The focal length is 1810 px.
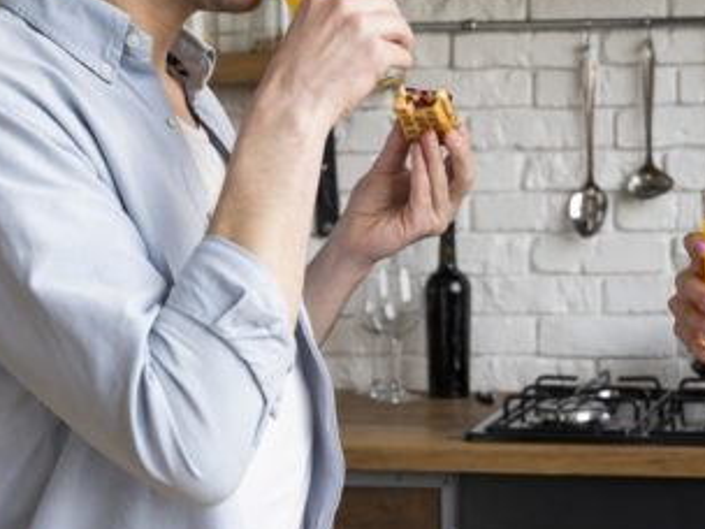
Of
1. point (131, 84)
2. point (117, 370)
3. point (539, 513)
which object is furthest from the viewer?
point (539, 513)

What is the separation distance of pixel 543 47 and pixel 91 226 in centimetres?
223

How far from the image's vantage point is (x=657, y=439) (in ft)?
9.80

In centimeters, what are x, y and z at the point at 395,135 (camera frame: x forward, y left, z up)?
(207, -5, 15)

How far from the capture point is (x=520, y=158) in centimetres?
370

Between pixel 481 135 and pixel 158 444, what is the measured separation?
7.50 ft

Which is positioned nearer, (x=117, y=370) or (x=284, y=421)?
(x=117, y=370)

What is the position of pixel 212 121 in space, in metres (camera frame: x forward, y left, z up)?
(2.03, 0.15, 0.16)

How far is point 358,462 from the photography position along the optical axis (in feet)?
10.1

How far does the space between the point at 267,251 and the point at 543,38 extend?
2219mm

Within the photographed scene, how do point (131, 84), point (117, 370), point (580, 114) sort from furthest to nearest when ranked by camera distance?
point (580, 114)
point (131, 84)
point (117, 370)

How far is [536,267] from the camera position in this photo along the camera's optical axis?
146 inches

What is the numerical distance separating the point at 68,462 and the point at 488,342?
215 centimetres

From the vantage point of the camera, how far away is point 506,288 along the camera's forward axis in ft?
12.2

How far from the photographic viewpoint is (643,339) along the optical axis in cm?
365

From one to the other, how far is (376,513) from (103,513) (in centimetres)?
148

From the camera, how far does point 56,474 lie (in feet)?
5.50

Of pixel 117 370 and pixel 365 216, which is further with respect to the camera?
pixel 365 216

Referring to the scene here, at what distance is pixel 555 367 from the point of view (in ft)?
12.2

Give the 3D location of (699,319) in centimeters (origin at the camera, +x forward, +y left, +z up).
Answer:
(210, -40, -6)

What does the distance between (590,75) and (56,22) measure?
2015mm

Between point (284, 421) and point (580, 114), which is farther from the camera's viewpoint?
point (580, 114)

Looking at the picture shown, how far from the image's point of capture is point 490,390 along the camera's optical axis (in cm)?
373
